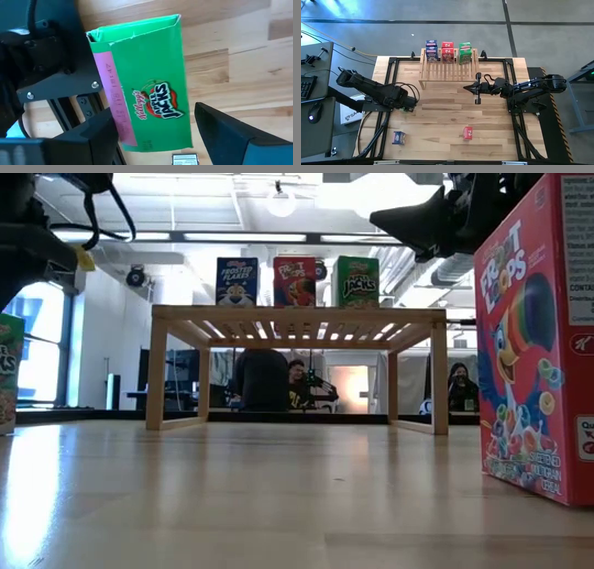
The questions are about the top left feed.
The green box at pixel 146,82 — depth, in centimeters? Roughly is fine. 7 centimeters.
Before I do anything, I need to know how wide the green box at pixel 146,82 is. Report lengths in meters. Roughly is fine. roughly 0.04 meters
